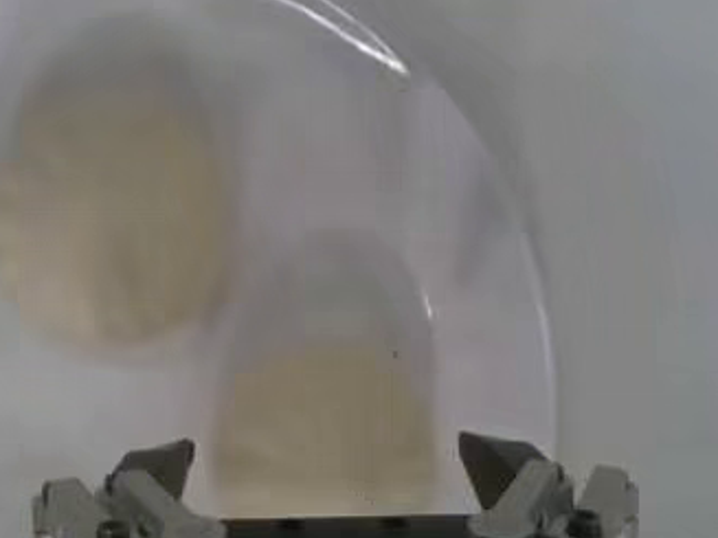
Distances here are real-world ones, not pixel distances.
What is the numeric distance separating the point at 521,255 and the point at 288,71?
0.108 metres

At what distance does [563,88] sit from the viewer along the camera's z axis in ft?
0.982

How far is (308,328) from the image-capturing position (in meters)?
0.260

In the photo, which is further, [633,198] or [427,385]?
[633,198]

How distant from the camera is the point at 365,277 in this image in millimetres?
265

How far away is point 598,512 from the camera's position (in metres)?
0.162

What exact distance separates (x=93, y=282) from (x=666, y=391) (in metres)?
0.233

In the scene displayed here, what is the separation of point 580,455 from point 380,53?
6.90 inches

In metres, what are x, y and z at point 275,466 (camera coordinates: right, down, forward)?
(-0.030, 0.071, 0.255)

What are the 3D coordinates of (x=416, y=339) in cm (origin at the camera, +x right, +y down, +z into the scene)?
(2.1, 2.6, 26.9)

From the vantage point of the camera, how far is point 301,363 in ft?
0.849

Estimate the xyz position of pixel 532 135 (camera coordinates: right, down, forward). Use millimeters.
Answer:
(68, -53, 295)

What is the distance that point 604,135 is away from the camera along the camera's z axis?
0.304 m

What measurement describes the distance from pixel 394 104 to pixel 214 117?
0.064 meters

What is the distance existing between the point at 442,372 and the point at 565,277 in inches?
2.64

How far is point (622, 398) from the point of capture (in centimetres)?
30.2

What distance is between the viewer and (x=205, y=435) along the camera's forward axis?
24.9cm

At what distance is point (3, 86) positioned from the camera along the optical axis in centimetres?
22.9

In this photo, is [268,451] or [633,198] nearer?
[268,451]

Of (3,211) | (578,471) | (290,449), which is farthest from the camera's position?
(578,471)

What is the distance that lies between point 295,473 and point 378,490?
3.2cm

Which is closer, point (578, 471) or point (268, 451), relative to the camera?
point (268, 451)

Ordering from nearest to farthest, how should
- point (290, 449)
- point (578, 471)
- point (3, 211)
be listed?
point (3, 211) < point (290, 449) < point (578, 471)
